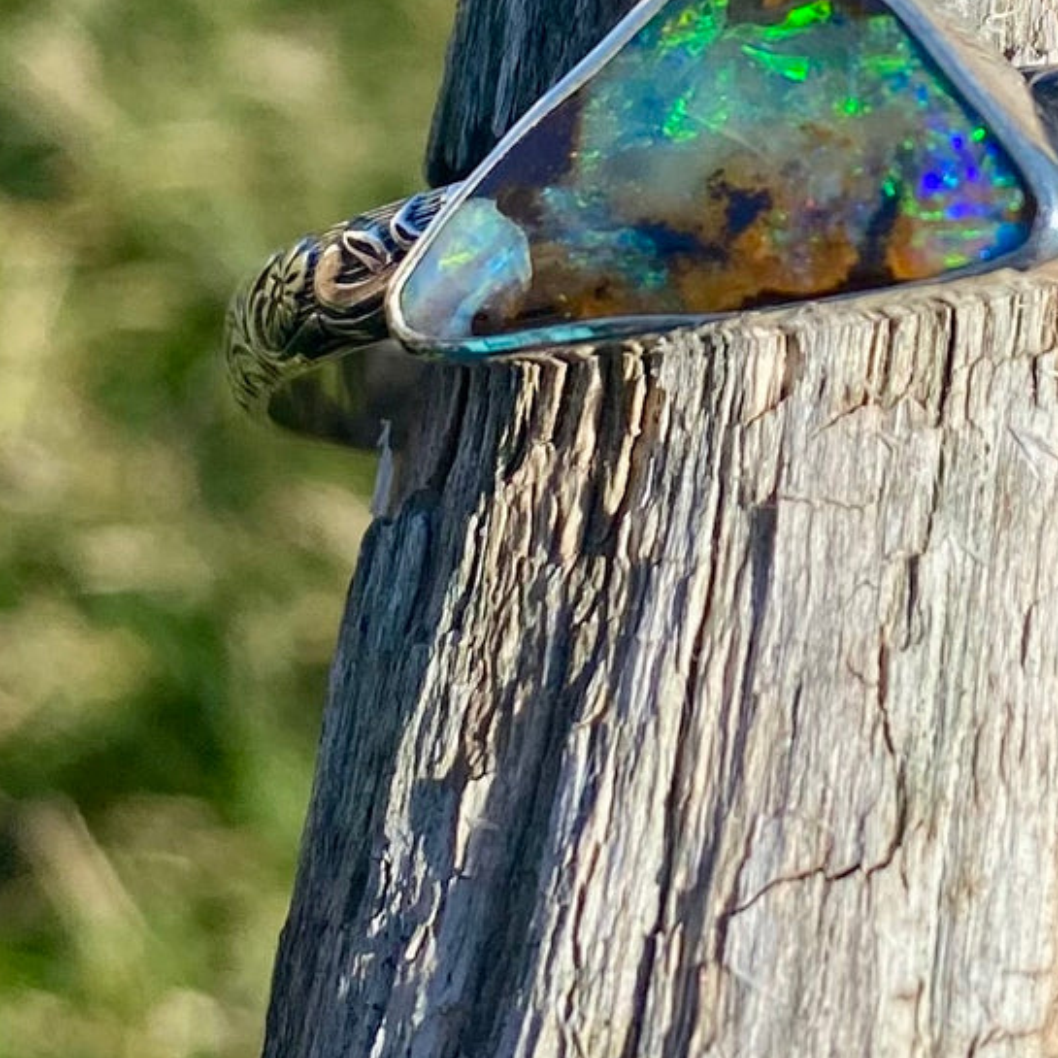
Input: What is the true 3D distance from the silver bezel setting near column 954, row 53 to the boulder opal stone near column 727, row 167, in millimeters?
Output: 9 mm
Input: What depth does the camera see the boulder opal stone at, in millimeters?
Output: 133 mm
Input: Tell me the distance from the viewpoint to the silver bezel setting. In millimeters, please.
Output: 131 mm
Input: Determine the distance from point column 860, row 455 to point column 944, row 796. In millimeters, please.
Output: 12 mm
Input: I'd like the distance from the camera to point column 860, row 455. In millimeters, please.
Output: 132 mm
